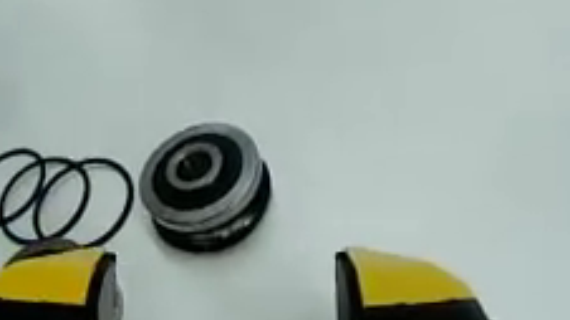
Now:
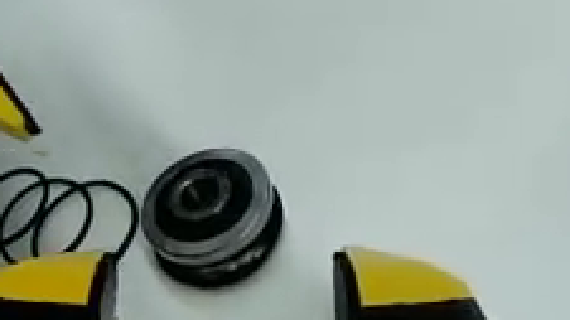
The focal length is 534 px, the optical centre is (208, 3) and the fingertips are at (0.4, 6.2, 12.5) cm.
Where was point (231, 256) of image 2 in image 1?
[224, 223]
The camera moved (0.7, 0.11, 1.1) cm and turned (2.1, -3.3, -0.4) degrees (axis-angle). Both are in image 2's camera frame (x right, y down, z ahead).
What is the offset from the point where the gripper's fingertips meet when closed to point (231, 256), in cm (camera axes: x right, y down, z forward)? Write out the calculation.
Same point in image 1: (224, 223)
Lens distortion: large, but it mostly cancels out here
Corrected for the turn = (224, 223) rotated by (-2.1, 3.3, 0.4) degrees = (254, 247)
Disparity in x = 254 - 231 = 23 px
Pixels from centre = 254 - 208 = 46 px
Depth = (focal length × move right - pixels from centre × move ahead) / disparity = (534 × 0.7 - 46 × 1.1) / 23 = (373.8 - 50.6) / 23 = 323.2 / 23 = 14.1 cm
Right of the camera ≈ 0.7 cm
Down from the camera ≈ 7.3 cm
From the fingertips = (right, down, depth) - fingertips = (0.7, 7.3, 14.1) - (0.4, 6.2, 12.5) = (0.3, 1.1, 1.6) cm
Between the fingers? maybe
